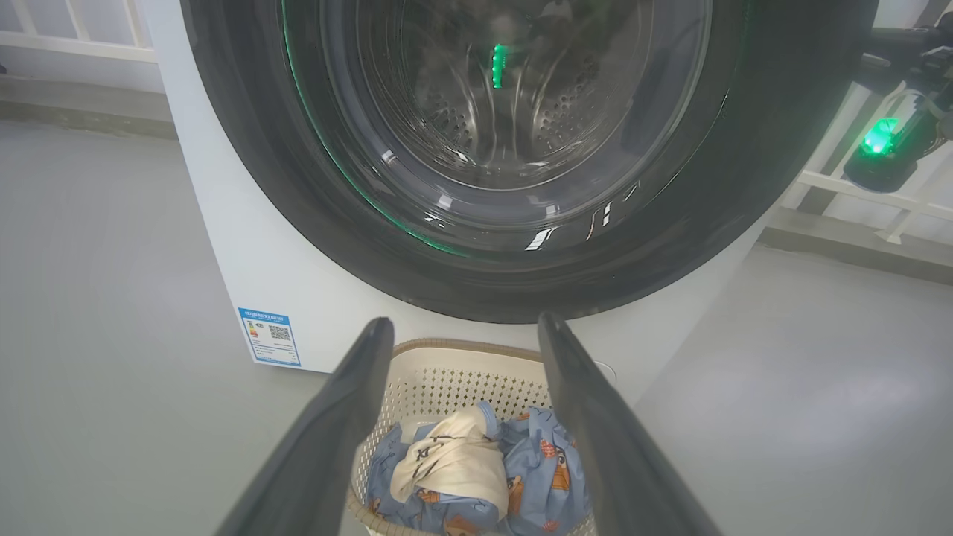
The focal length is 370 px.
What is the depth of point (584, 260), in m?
0.351
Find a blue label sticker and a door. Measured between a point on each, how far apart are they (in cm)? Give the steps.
Blue label sticker: pixel (270, 336), depth ≈ 49.3 cm
Door: pixel (744, 187), depth ≈ 28.8 cm
Offset across the image ≈ 51.1 cm
Depth offset = 49.3 − 28.8 = 20.5 cm
Straight-line distance = √(offset across the image² + depth offset²) = √(51.1² + 20.5²) = 55.1 cm
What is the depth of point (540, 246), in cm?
36.2
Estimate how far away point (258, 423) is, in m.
0.483
